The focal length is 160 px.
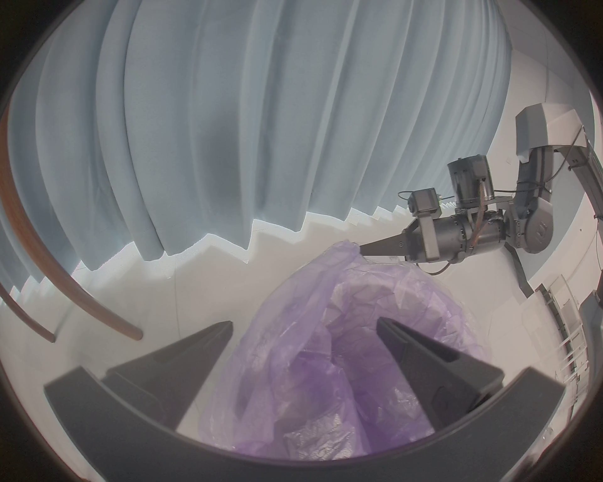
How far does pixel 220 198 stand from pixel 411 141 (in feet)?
2.603

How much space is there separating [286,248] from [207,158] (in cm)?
33.2

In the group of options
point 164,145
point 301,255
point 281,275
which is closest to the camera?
point 164,145

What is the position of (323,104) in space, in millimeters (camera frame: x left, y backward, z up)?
(-49, -293, 303)

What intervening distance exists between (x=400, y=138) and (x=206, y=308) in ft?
2.635

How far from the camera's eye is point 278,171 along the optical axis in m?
0.424

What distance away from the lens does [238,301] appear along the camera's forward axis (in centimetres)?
34.8

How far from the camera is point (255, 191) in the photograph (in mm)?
477

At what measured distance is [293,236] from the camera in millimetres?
557

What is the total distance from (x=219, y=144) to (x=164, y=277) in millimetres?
348

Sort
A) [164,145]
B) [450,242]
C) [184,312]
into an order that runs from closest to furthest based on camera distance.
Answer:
[450,242] < [164,145] < [184,312]

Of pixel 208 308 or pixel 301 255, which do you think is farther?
pixel 301 255

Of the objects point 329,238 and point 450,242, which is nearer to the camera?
point 450,242

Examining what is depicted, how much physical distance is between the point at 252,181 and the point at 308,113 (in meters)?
0.219

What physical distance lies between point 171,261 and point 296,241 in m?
0.387

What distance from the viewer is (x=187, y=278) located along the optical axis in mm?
355

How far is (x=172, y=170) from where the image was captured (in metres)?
0.262

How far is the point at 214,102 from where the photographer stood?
0.221 meters

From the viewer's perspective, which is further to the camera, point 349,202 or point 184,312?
point 349,202

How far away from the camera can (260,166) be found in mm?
423

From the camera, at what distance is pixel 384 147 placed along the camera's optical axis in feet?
1.710

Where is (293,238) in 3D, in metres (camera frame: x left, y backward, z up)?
(0.028, -0.547, 0.007)

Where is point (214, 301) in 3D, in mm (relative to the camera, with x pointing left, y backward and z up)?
(199, -334, -139)
